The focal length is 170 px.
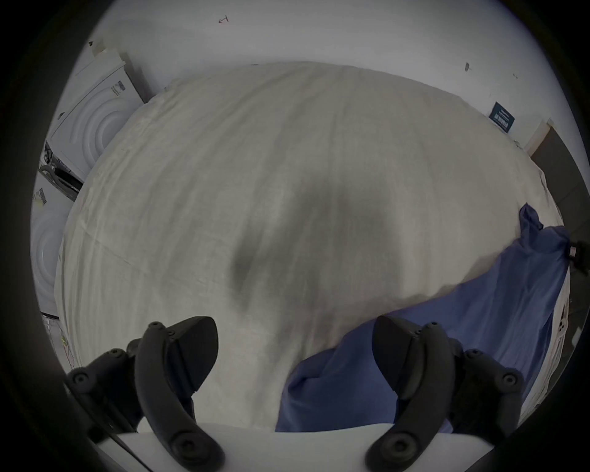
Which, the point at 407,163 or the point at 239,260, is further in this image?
the point at 407,163

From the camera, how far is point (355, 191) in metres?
0.16

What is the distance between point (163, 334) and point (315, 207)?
0.15 meters

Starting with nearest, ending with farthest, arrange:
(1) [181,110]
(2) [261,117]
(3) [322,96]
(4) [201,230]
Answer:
1. (4) [201,230]
2. (2) [261,117]
3. (3) [322,96]
4. (1) [181,110]

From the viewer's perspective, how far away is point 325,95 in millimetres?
255

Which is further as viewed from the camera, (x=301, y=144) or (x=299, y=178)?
(x=301, y=144)

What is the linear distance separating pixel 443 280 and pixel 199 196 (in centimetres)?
27.2

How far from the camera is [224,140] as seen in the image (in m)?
0.21

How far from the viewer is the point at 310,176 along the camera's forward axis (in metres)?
0.17

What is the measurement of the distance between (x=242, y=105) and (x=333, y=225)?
0.961ft

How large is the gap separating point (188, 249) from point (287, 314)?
0.11 meters

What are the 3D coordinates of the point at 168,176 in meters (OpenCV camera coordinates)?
(-0.183, -0.087, 0.199)

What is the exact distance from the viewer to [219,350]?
0.12 m

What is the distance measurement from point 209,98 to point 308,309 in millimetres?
492

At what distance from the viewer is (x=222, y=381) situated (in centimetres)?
10.6

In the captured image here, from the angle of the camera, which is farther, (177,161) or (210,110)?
(210,110)

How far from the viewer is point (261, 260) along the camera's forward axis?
0.474ft

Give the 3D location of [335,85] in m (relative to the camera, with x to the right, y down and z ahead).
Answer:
(0.087, -0.329, 0.279)

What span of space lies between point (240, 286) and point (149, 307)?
0.376 feet

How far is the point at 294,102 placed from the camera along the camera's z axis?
9.69 inches

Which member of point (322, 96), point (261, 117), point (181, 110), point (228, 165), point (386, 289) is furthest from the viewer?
point (181, 110)

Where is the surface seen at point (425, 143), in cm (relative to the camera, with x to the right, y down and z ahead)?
(20.0, -14.3, 19.4)

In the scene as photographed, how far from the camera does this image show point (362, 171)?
6.84 inches
